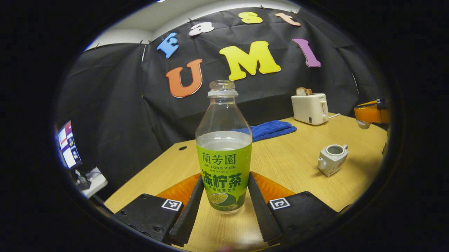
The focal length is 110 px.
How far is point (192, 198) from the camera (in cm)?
7.8
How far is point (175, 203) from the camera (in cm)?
6.2
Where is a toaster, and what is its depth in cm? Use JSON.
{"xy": [310, 113], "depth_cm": 43.0}
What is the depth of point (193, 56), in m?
0.677
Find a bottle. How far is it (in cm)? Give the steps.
Position in the image: (223, 134)
Edge pixels: (197, 150), (251, 143)
Apparent size = sqrt((251 - 197)^2 + (150 - 143)^2) = 54 px
Real size ≈ 5.5 cm
Distance = focal length * real size / apparent size = 110 * 5.5 / 54 = 11.2 cm
